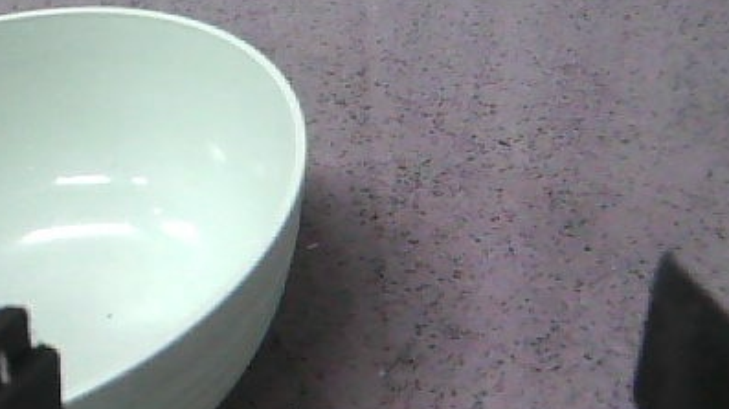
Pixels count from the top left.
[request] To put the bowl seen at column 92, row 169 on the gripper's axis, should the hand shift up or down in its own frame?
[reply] Down.
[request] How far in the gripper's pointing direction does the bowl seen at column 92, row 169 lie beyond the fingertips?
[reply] 9.8 inches.
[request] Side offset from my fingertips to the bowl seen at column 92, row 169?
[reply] 4.0 inches left.
